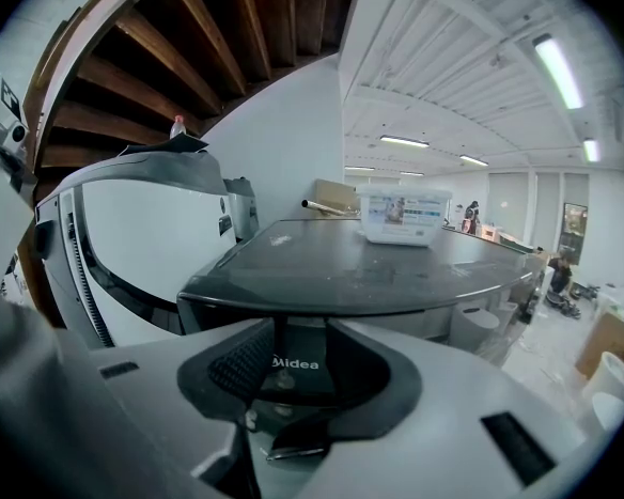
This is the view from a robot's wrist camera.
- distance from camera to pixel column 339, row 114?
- Approximately 1.283 m.
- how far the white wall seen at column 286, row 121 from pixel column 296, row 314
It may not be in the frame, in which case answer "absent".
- Approximately 1.688 m.
